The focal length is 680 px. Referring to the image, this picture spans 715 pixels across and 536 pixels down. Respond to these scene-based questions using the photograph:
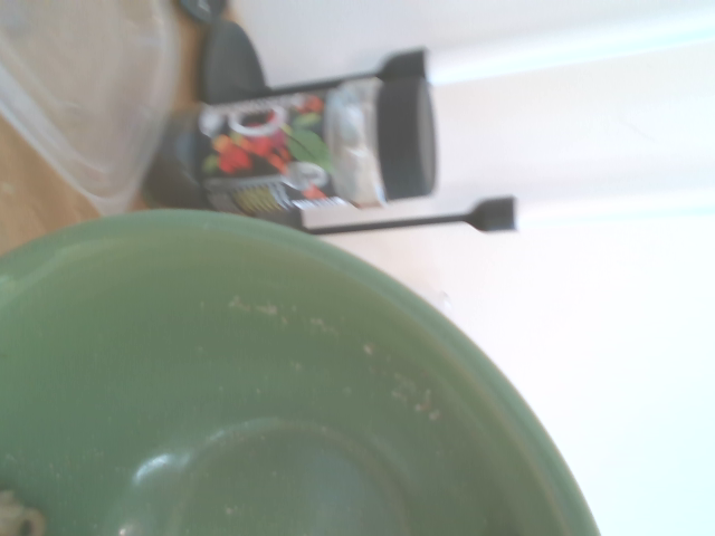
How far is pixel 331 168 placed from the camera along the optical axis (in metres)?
0.34

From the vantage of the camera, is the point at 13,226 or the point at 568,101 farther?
the point at 568,101

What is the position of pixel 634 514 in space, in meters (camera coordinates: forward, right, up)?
(0.691, 0.278, -0.255)

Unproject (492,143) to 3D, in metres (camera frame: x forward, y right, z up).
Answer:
(0.573, 0.112, 0.100)

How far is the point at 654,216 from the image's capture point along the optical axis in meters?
0.55

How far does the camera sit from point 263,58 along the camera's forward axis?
0.57 meters

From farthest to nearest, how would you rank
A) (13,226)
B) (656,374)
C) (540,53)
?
1. (656,374)
2. (540,53)
3. (13,226)

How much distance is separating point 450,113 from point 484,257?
132mm

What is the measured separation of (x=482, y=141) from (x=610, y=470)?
1.167ft

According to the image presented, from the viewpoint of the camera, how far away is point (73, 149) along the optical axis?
32.2 centimetres

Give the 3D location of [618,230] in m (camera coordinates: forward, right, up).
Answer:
(0.576, 0.219, 0.026)

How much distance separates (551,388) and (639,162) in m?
0.23

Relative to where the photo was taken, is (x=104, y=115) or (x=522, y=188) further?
(x=522, y=188)

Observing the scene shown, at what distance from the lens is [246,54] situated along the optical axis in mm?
504

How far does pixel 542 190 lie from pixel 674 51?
14.2 cm

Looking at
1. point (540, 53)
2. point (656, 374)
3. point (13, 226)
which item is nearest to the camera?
point (13, 226)

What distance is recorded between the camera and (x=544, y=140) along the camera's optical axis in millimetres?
563

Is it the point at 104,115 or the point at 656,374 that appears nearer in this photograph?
the point at 104,115

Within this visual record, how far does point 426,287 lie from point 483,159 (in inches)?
5.18

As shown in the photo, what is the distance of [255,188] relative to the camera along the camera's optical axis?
0.36 m

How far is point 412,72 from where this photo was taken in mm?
458

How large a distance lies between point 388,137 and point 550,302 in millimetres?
341

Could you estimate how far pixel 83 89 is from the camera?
0.33 meters
